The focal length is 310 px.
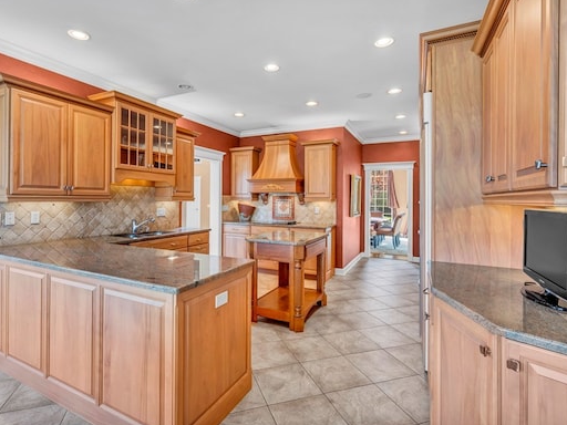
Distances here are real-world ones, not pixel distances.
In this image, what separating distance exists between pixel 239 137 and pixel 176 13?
4.11m

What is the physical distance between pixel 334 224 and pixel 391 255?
2.76 meters

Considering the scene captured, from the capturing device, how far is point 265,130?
6.07 metres

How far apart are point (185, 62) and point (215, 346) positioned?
2.70m

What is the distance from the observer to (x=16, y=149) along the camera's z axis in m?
2.39

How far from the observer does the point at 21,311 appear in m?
2.04

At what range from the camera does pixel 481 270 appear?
1.93 meters

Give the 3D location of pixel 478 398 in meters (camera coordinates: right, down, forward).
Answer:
(0.75, 0.72, 1.29)

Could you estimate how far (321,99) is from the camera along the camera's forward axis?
428 centimetres

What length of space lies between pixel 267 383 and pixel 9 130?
285 cm

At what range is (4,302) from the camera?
2.15 m

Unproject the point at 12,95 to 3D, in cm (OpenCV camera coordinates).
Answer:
(-220, -95, 235)

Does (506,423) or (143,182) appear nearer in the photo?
(506,423)

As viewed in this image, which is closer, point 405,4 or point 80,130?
point 405,4

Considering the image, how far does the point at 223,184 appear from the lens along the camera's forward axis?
5.88 m

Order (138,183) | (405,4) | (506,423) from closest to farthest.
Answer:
(506,423) < (405,4) < (138,183)

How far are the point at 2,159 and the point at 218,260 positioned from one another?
207 cm

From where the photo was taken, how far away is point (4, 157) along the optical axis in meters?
2.38

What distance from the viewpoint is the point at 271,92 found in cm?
400

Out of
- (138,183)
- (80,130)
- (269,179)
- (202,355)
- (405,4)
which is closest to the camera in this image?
(202,355)

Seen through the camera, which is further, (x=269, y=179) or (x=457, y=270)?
(x=269, y=179)

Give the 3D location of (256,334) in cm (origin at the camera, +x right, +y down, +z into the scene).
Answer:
(-28, 122, 312)

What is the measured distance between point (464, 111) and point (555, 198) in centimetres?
104
